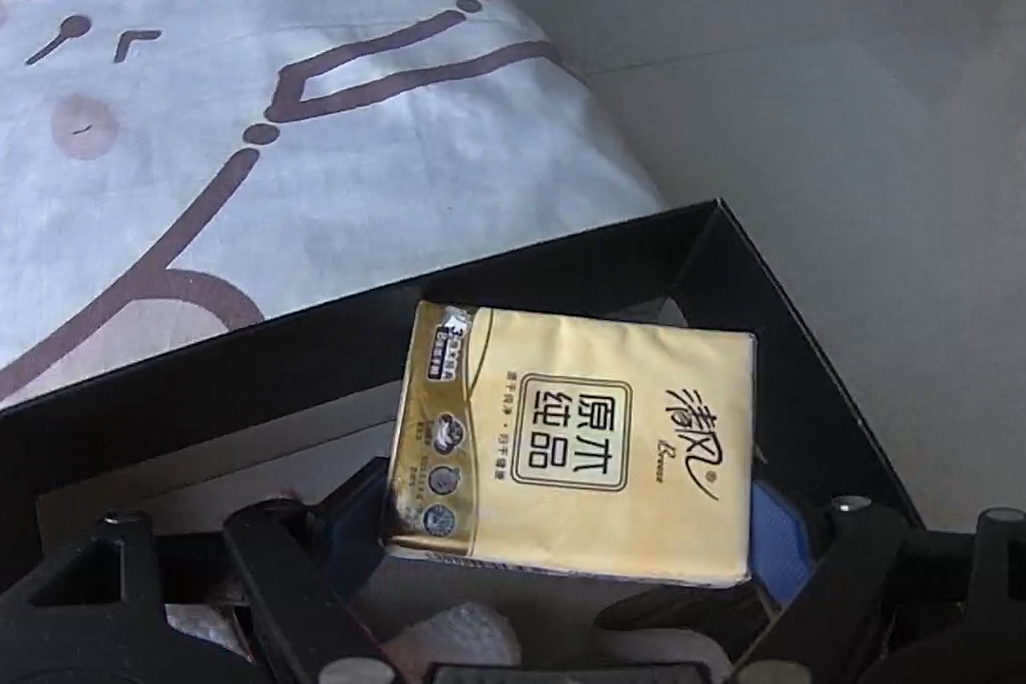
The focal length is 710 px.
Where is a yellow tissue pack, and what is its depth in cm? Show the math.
Pixel: (578, 449)
Edge pixels: (563, 572), (588, 319)
Size in pixels = √((588 − 563)² + (572 − 319)²) = 254 px
Real size ≈ 4.6 cm
Depth = focal length × real size ÷ size in pixels = 710 × 4.6 ÷ 254 = 12.9 cm
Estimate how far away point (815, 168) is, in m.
0.551
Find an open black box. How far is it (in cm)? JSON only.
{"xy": [340, 364], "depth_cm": 16.1}
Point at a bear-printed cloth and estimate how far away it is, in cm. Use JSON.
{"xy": [93, 107], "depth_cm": 24.1}
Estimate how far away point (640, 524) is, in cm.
11.7
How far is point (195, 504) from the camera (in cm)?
17.2
